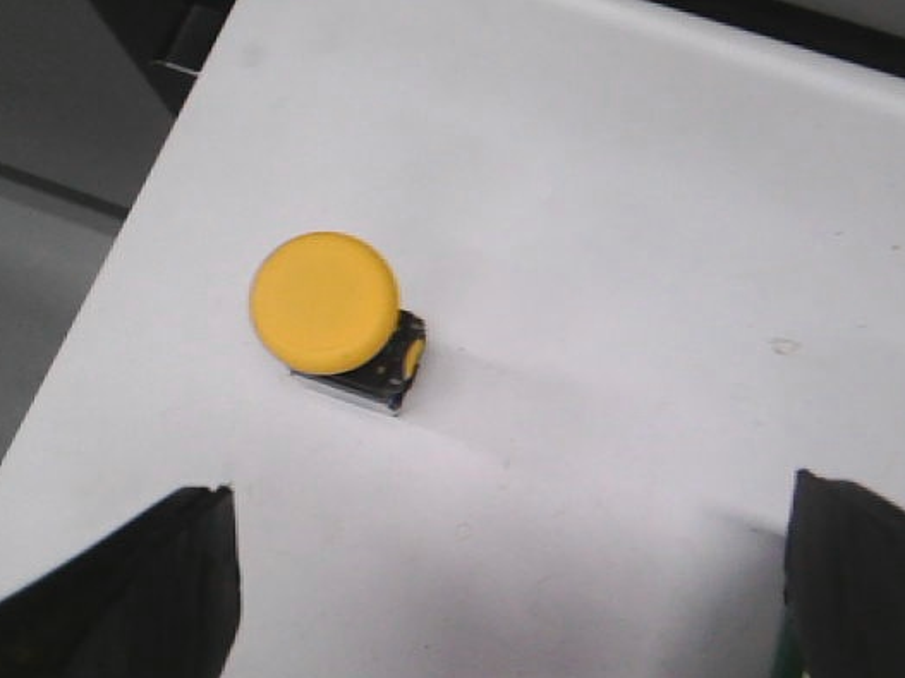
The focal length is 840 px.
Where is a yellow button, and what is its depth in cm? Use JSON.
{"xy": [325, 292], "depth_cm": 21.3}
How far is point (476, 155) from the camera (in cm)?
30.6
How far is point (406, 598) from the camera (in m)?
0.265
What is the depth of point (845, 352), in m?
0.287
